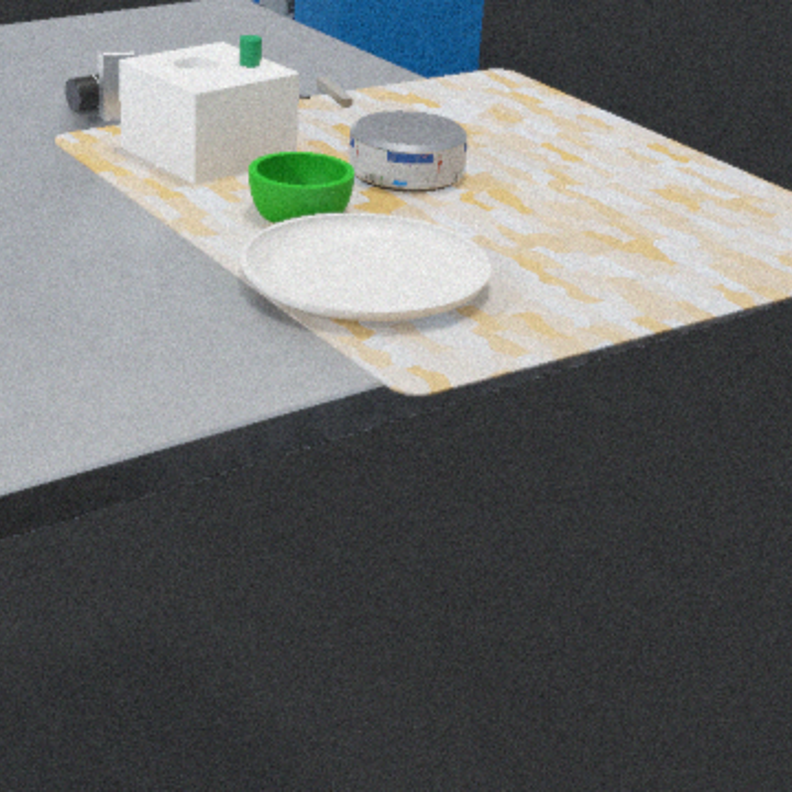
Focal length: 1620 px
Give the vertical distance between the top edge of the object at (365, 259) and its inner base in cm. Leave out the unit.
1.0
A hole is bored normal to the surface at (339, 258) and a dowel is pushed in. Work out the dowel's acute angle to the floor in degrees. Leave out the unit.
90
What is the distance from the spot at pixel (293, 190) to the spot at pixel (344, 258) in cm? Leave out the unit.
6.5
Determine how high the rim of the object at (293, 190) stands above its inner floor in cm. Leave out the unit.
2.9
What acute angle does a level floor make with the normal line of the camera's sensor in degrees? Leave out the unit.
28
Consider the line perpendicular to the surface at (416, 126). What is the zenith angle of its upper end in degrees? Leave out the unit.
0
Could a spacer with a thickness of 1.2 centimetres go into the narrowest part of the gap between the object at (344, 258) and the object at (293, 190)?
nope
